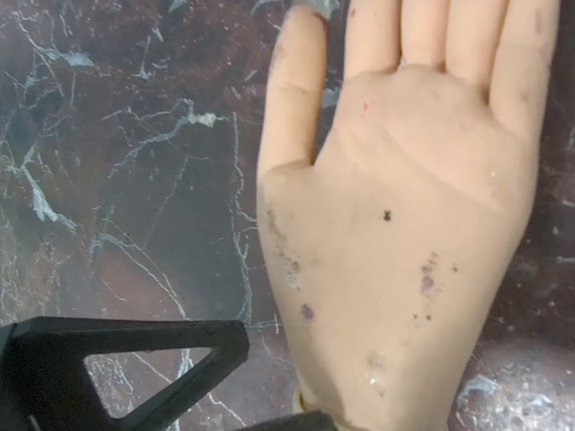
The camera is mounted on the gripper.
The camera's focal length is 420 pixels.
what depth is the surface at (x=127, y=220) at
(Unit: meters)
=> 0.277 m
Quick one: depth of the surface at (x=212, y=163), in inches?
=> 8.7 in
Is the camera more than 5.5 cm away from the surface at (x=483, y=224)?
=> Yes
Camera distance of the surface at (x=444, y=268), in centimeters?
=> 10.3 cm
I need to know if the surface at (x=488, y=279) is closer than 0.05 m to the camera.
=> No
